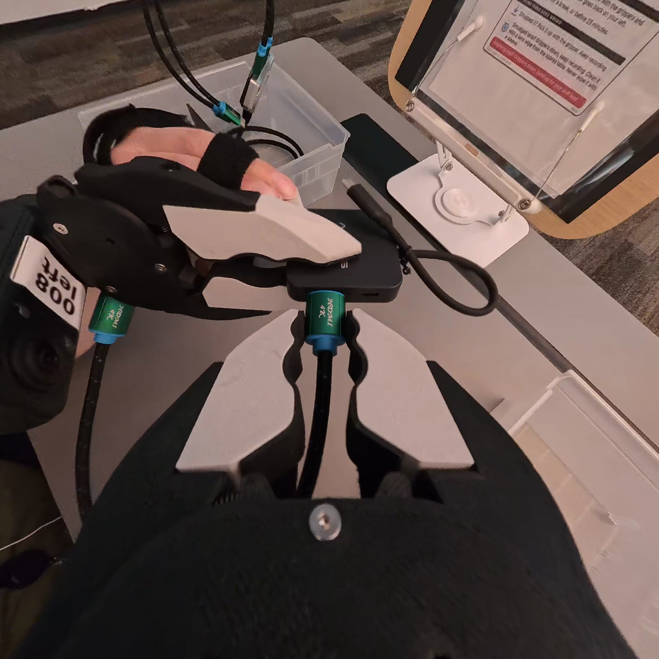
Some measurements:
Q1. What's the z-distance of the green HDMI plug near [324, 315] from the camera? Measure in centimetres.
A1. Roughly 13.1 centimetres

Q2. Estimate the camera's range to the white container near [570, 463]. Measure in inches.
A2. Roughly 13.4 inches

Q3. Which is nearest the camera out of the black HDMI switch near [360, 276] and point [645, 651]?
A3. The black HDMI switch near [360, 276]

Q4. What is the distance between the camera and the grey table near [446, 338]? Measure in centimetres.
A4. Roughly 39.5 centimetres

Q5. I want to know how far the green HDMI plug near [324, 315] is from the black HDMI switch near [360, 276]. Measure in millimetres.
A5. Roughly 29 millimetres

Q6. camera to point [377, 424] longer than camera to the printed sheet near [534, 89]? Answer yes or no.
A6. No

